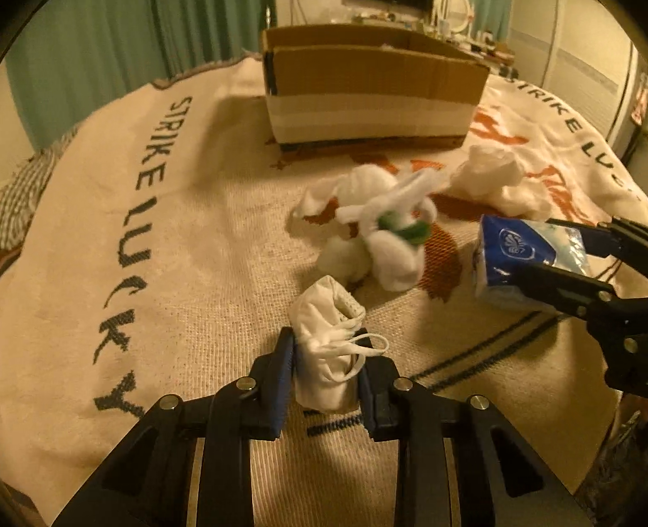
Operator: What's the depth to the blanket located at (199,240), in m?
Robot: That's 0.179 m.
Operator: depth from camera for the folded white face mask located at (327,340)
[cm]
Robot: Somewhere near 9.8 cm.
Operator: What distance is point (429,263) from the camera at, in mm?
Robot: Estimated at 149 mm.
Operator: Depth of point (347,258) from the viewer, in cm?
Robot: Estimated at 13.7 cm.
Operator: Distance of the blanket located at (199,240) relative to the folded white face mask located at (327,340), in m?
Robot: Estimated: 0.135 m.
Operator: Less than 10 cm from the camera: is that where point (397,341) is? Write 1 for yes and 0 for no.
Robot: 0
